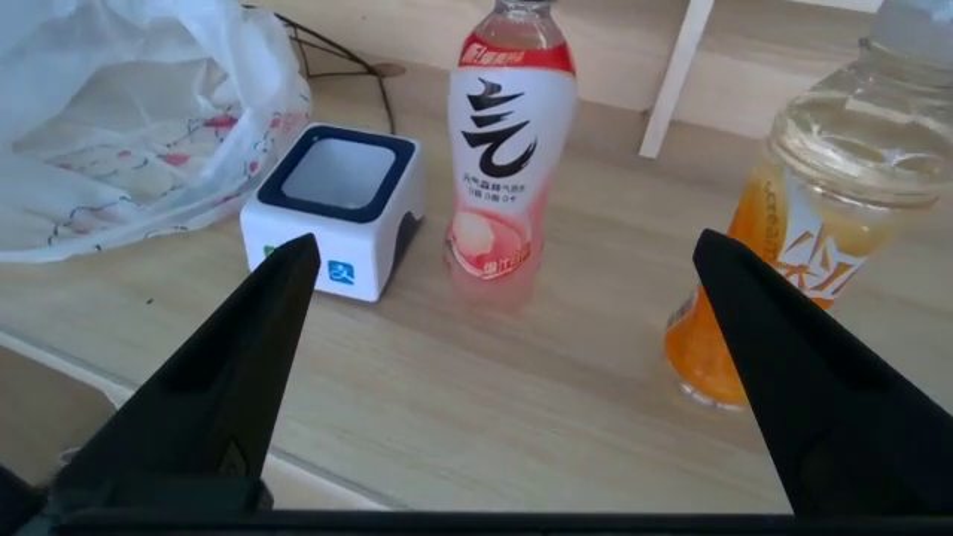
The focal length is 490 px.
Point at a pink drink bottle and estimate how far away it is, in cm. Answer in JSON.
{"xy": [510, 151], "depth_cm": 24.0}
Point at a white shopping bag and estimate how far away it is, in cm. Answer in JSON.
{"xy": [127, 134], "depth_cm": 49.4}
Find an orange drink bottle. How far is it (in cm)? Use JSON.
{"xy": [800, 240], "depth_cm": 18.9}
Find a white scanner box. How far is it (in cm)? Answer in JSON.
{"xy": [337, 209], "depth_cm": 31.7}
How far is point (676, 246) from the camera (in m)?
0.401
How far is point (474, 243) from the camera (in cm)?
29.2
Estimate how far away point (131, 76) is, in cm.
53.5
